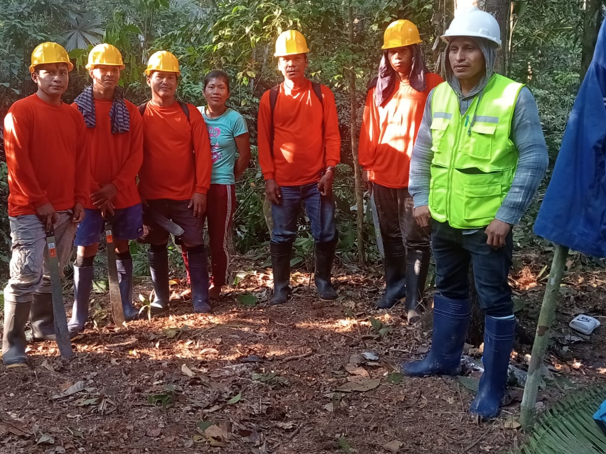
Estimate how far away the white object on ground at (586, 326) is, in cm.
447.7
